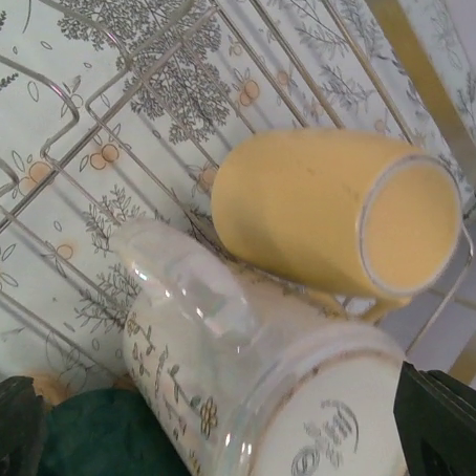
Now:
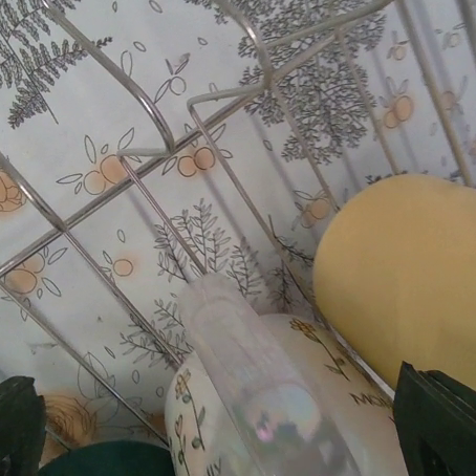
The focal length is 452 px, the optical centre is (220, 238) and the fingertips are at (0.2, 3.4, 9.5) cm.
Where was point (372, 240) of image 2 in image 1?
[243, 177]
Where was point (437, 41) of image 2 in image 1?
[263, 37]
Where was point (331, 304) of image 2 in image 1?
[229, 235]
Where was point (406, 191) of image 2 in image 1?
[259, 140]
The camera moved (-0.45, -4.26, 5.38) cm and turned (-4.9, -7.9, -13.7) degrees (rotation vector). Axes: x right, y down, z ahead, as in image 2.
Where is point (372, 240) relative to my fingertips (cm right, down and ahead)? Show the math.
In image 1: (243, 177)
Lens distortion: small
With the camera's turn undone = (243, 177) rotated by (4.9, 7.9, 13.7) degrees = (326, 151)
Parallax in y = 151 - 240 = -89 px
Pixels from centre = 151 - 238 = -87 px
Depth = (focal length * move down - pixels from centre * move ahead) / parallax = (452 * (-4.26) - (-87) * 5.38) / (-89) = (-1925.52 - (-468.06)) / (-89) = -1457.46 / (-89) = 16.4 cm
Right of the camera = (x - centre x) * depth / focal length = (372 - 220) * 16.4 / 452 = 5.5 cm
Down from the camera = (y - centre y) * depth / focal length = (240 - 238) * 16.4 / 452 = 0.1 cm
From the fingertips = (right, down, depth) - fingertips = (5.5, 0.1, 16.4) - (0.2, 3.4, 9.5) = (5.3, -3.3, 6.9) cm
Between the fingers? no
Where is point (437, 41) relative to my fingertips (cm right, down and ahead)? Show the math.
In image 1: (263, 37)
Lens distortion: small
With the camera's turn undone = (263, 37) rotated by (4.9, 7.9, 13.7) degrees = (385, 7)
Parallax in x = 385 - 437 = -52 px
Pixels from centre = 385 - 220 = 165 px
Depth = (focal length * move right - pixels from centre * move ahead) / parallax = (452 * (-0.45) - 165 * 5.38) / (-52) = (-203.4 - 887.7) / (-52) = -1091.1 / (-52) = 21.0 cm
Right of the camera ≈ 10.2 cm
Down from the camera ≈ -9.3 cm
From the fingertips = (right, down, depth) - fingertips = (10.2, -9.3, 21.0) - (0.2, 3.4, 9.5) = (10.0, -12.7, 11.5) cm
Between the fingers? no
